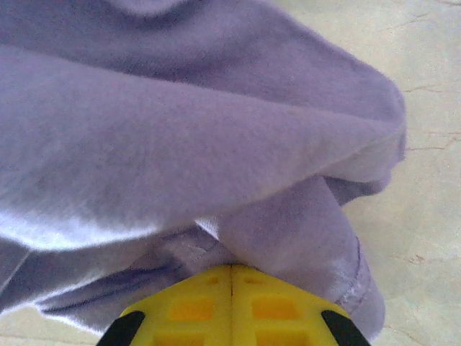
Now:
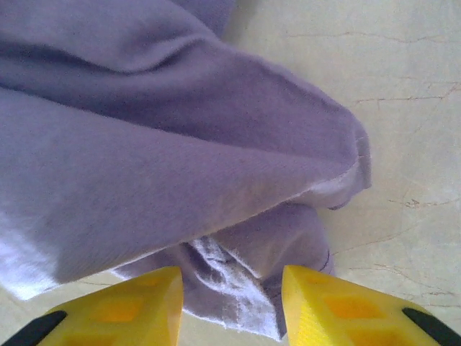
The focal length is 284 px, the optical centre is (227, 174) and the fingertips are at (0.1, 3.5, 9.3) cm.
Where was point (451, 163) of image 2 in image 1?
[457, 217]
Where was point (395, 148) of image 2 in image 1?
[395, 200]
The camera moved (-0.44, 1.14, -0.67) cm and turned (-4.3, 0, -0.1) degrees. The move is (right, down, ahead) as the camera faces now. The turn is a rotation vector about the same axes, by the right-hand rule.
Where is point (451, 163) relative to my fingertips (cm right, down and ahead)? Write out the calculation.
Match in image 1: (457, 217)
Lens distortion: small
Without the rotation = (457, 217) rotated by (4.3, 0, 0.1) degrees = (455, 196)
Shift in y = 196 - 163 = 33 px
Pixels from centre = 196 - 174 = 22 px
Depth = (focal length × move down - pixels from centre × move ahead) / shift = (284 × 1.14 - 22 × (-0.67)) / 33 = (323.76 - (-14.74)) / 33 = 338.5 / 33 = 10.3 cm
Right of the camera ≈ 8.3 cm
Down from the camera ≈ -0.4 cm
Offset = (right, down, depth) - fingertips = (8.3, -0.4, 10.3) - (0.1, 3.5, 9.3) = (8.2, -3.9, 1.0) cm
Would the fingertips close on that exact spot? no
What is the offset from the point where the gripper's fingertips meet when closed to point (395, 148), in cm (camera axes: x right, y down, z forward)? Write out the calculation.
Match in image 1: (395, 200)
Lens distortion: small
Without the rotation = (395, 200) rotated by (4.3, 0, 0.1) degrees = (394, 179)
Shift in y = 179 - 148 = 31 px
Pixels from centre = 179 - 174 = 5 px
Depth = (focal length × move down - pixels from centre × move ahead) / shift = (284 × 1.14 - 5 × (-0.67)) / 31 = (323.76 - (-3.35)) / 31 = 327.11 / 31 = 10.6 cm
Right of the camera = (x - centre x) × depth / focal length = (395 - 227) × 10.6 / 284 = 6.3 cm
Down from the camera = (y - centre y) × depth / focal length = (148 - 174) × 10.6 / 284 = -1.0 cm
Offset = (right, down, depth) - fingertips = (6.3, -1.0, 10.6) - (0.1, 3.5, 9.3) = (6.2, -4.5, 1.3) cm
Would the fingertips close on that exact spot? no
